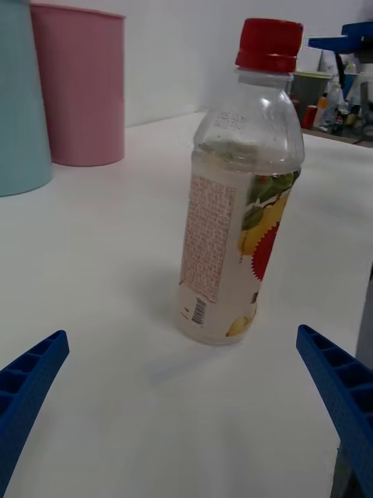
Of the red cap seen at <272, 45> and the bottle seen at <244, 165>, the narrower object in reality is the red cap.
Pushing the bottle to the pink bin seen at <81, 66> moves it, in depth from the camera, farther
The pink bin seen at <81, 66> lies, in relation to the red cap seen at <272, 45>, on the left side of it in the image.
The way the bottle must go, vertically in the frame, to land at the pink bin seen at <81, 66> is up.
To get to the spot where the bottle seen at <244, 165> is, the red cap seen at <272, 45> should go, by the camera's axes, 11 mm to the left, 53 mm down and 17 mm forward.
